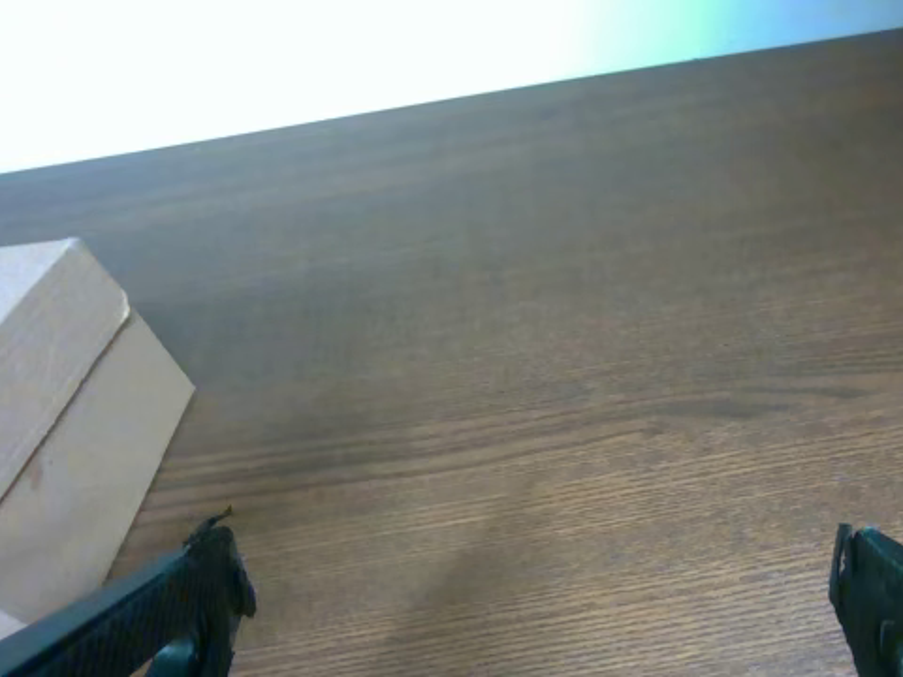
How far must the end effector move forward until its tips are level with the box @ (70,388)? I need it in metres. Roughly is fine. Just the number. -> 0.14
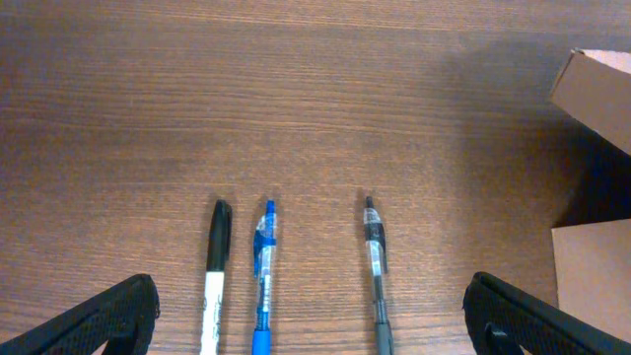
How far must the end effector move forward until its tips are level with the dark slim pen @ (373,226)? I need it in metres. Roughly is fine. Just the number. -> 0.12
